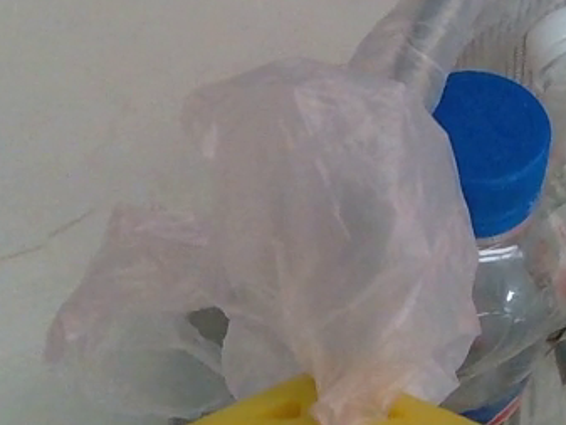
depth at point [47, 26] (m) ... 0.387
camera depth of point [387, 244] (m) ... 0.085
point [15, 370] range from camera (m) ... 0.337
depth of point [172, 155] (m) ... 0.393
